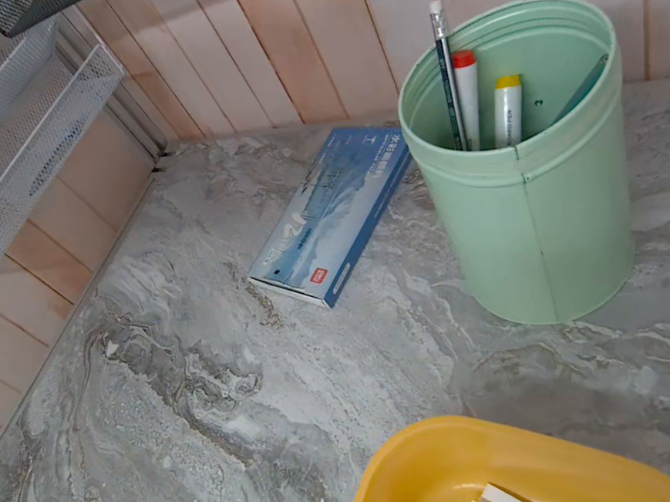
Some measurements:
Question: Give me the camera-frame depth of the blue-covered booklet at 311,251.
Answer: 49.4 centimetres

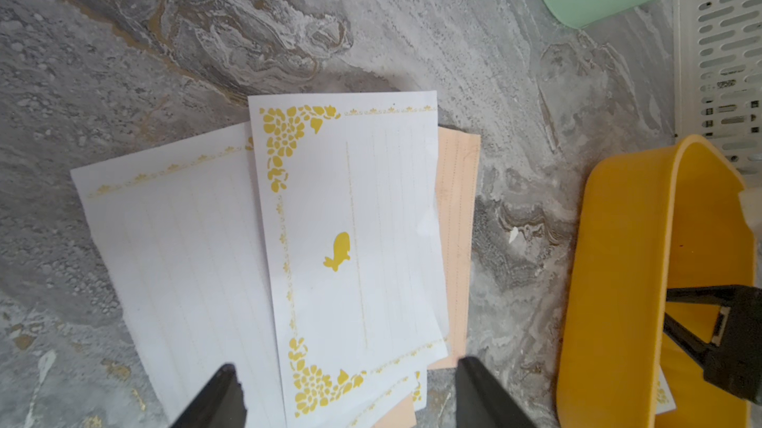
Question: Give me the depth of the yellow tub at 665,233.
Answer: 22.0 centimetres

